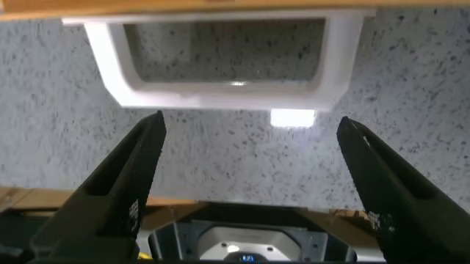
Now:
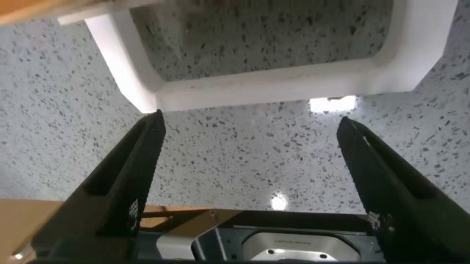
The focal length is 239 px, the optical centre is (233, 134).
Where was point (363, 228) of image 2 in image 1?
[304, 223]
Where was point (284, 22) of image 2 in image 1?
[250, 42]
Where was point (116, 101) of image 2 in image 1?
[94, 90]
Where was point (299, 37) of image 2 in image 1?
[260, 55]
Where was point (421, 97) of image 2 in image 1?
[347, 112]
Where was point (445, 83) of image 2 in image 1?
[362, 103]
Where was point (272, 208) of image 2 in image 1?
[229, 200]
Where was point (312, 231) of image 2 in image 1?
[262, 226]
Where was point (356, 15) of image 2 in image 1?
[303, 45]
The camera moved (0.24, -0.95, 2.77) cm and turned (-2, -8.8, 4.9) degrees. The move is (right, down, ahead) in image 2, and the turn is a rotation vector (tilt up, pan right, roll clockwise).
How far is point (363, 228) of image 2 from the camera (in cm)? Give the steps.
Same point in image 1: (304, 223)
Lens distortion: small
Without the rotation = (304, 223) rotated by (2, 8.8, -4.9) degrees = (353, 211)
Parallax in y = 211 - 228 = -17 px
Pixels from centre = 211 - 134 = 77 px
Depth = (focal length * move down - pixels from centre * move ahead) / parallax = (239 * (-0.95) - 77 * 2.77) / (-17) = (-227.05 - 213.29) / (-17) = -440.34 / (-17) = 25.9 cm
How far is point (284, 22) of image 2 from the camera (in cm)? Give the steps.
Same point in image 1: (250, 42)
Lens distortion: small
Without the rotation = (250, 42) rotated by (2, 8.8, -4.9) degrees = (279, 27)
Parallax in x = 279 - 284 = -5 px, too small to triangulate
Depth by eye ≈ 12.3 cm
